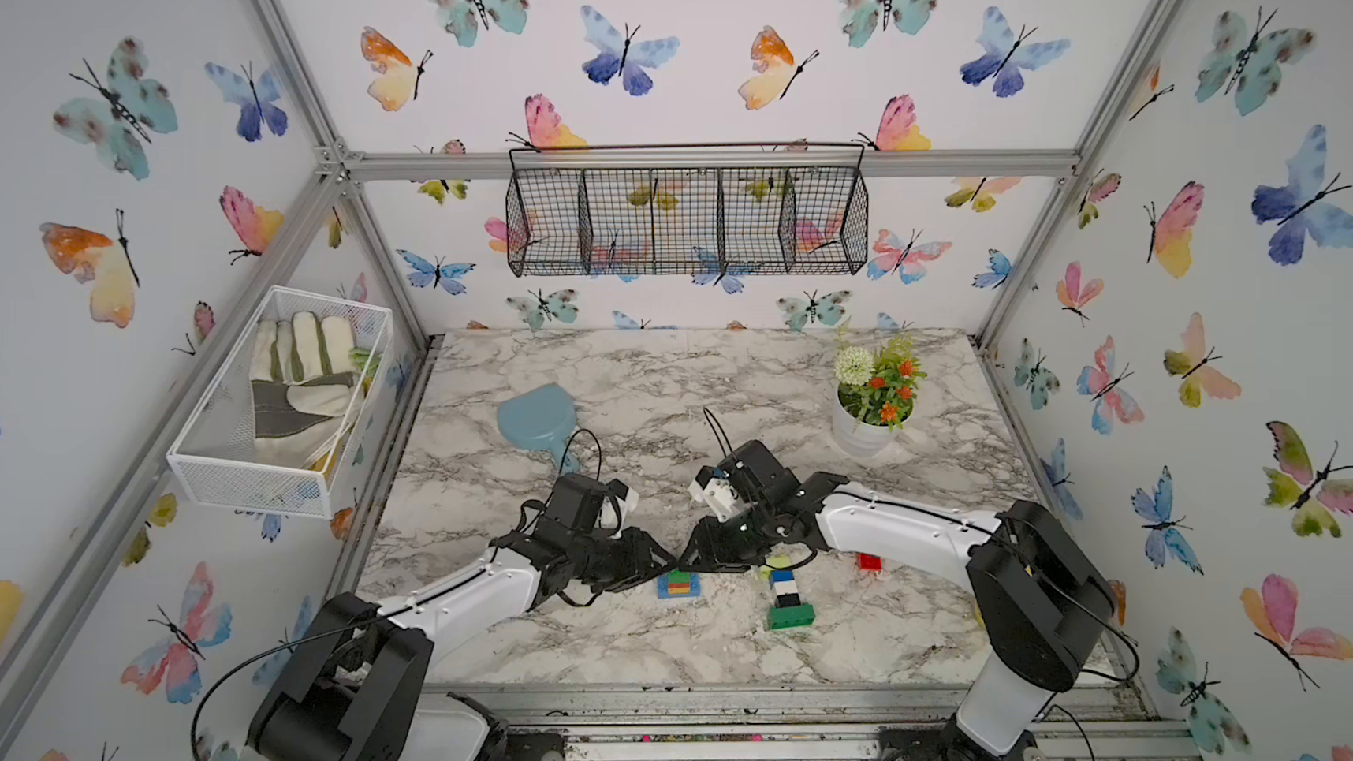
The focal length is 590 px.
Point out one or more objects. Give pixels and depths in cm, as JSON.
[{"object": "green long lego brick", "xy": [780, 618], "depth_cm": 85.8}, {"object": "work glove white grey", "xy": [303, 367], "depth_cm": 78.6}]
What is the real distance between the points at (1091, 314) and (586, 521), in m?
0.88
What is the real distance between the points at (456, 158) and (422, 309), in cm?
36.7
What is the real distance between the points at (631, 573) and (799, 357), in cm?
63.1
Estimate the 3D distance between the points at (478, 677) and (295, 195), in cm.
75.4
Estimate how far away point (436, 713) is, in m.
0.57
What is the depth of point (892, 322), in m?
1.25
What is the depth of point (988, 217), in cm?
104.3
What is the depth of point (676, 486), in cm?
102.1
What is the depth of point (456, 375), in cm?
118.7
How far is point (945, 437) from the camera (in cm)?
108.5
